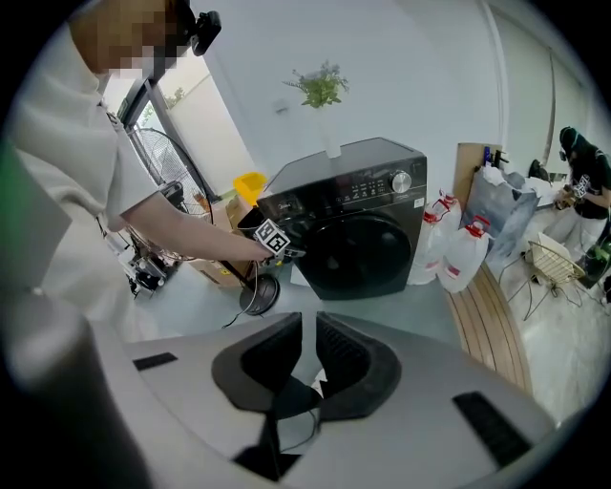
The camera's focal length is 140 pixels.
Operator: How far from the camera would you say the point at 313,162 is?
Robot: 61 centimeters
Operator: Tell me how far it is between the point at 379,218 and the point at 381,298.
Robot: 67 centimeters
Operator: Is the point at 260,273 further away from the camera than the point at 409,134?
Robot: yes
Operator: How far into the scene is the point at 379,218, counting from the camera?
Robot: 46 centimeters
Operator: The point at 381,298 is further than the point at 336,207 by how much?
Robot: 42 centimeters
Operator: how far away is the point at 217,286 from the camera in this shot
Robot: 149 centimeters
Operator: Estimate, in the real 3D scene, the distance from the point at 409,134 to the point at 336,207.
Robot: 98 centimeters
